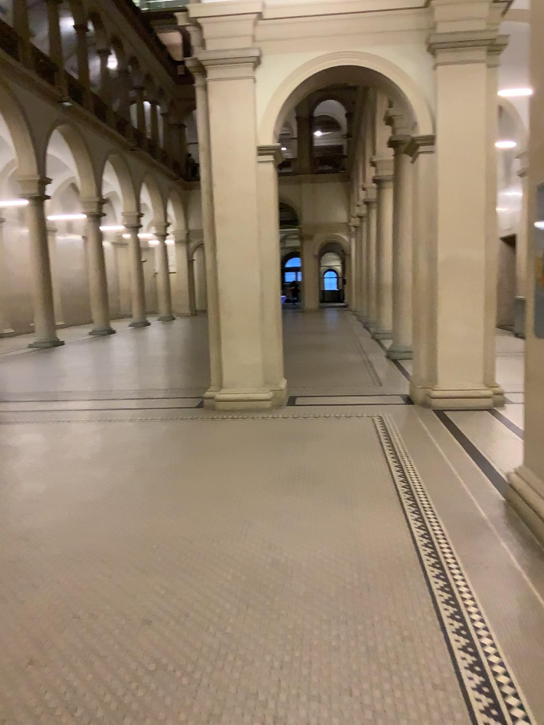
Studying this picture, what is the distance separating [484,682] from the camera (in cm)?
230

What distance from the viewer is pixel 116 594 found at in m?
3.04

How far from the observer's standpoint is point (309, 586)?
3.07 meters

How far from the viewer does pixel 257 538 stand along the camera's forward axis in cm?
366

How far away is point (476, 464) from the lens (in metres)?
4.83

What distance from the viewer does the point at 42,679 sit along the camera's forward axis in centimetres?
238

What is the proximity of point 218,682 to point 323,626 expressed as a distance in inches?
22.6

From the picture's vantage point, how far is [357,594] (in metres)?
2.97

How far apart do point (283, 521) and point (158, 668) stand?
156 cm

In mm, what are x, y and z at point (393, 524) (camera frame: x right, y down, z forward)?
(777, 1070, 3803)

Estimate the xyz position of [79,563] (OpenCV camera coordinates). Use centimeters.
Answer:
(-108, 118, 339)

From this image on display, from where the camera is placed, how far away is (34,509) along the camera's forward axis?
13.9 ft

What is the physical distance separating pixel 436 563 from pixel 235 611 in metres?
1.15

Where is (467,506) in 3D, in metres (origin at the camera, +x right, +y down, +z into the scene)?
(1.32, 1.03, 4.05)

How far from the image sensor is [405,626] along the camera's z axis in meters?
2.70
